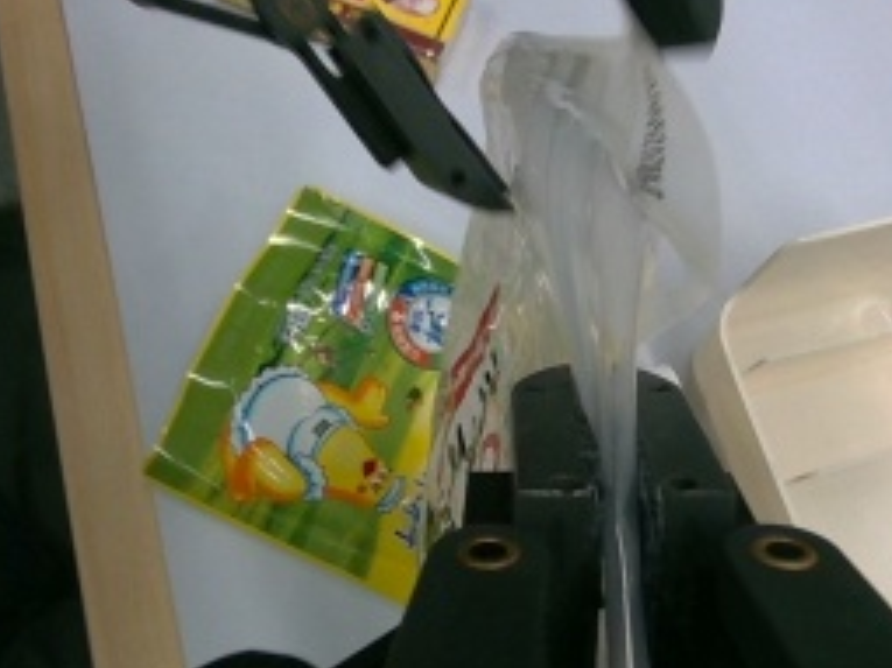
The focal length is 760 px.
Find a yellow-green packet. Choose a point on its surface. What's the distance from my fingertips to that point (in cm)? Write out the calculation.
Where the fingertips would meet: pixel (582, 425), depth ~ 11.2 cm
Yellow-green packet: pixel (295, 442), depth ~ 30.9 cm
Ahead = object depth - fingertip depth = 30.9 - 11.2 = 19.7 cm
Right of the fingertips ~ -10.1 cm
Down from the fingertips ~ 1.9 cm
Distance = sqrt(ahead**2 + right**2 + down**2) = sqrt(19.7**2 + (-10.1)**2 + 1.9**2) = 22.2 cm
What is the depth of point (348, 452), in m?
0.317
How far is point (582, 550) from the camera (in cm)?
7.9
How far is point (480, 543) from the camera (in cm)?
7.1
